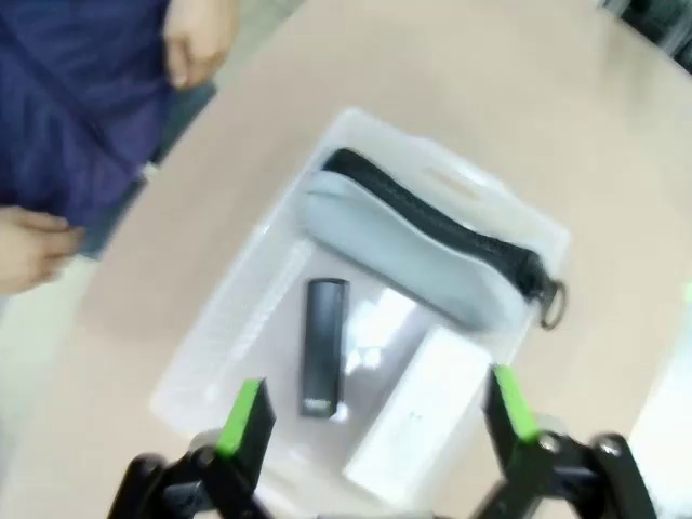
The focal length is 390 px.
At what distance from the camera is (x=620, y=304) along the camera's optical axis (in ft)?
1.143

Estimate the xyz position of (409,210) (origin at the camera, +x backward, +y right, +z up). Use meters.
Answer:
(-0.275, 0.045, 0.039)

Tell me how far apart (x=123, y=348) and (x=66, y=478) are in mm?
191

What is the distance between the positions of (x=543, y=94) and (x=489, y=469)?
41.9 cm

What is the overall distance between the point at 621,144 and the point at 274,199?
0.421 metres

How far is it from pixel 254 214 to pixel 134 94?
0.203 meters

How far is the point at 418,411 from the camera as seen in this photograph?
27.6cm

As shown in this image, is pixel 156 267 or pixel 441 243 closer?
pixel 441 243

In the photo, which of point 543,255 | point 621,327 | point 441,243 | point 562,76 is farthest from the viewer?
point 562,76

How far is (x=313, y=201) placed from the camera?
307 mm

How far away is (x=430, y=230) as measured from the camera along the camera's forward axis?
270 mm

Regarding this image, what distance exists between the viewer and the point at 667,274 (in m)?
0.351

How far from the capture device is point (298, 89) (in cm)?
41.2

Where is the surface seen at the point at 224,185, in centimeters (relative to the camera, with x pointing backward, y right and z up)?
(-39.3, -12.9, 8.4)

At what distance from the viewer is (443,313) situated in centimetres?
35.5

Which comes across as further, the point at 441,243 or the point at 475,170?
the point at 475,170

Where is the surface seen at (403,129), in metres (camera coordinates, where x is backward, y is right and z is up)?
(-0.394, 0.061, 0.144)

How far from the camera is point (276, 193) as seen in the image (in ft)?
1.276

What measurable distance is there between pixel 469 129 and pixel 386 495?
1.189 ft

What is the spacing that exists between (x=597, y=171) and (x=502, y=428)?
0.394 metres

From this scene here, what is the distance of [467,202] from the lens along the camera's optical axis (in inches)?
12.82

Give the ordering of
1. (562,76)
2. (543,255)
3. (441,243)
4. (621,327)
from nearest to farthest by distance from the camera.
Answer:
(441,243)
(543,255)
(621,327)
(562,76)
